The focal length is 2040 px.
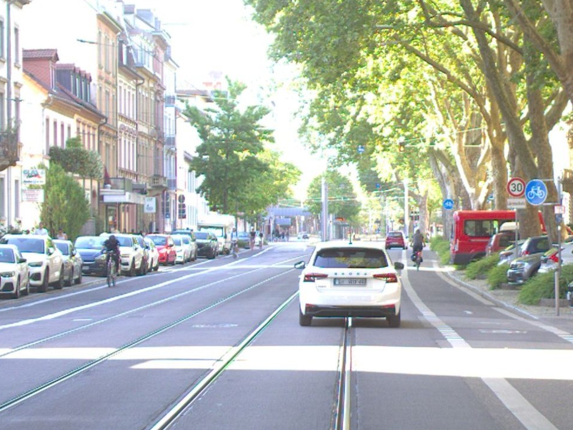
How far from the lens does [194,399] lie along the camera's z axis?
19.2m

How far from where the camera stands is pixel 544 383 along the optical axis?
21.7m

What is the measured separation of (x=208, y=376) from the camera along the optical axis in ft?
71.9

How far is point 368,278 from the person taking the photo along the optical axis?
109 feet

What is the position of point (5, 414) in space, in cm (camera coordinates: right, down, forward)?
(-246, 173, 1790)

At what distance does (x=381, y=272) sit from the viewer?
109ft

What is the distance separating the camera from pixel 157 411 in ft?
58.4

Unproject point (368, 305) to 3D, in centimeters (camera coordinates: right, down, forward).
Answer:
(133, 146, 3312)

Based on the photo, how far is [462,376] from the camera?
22.4m

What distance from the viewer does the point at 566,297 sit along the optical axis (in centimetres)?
4699

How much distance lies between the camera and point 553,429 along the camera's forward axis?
1668cm
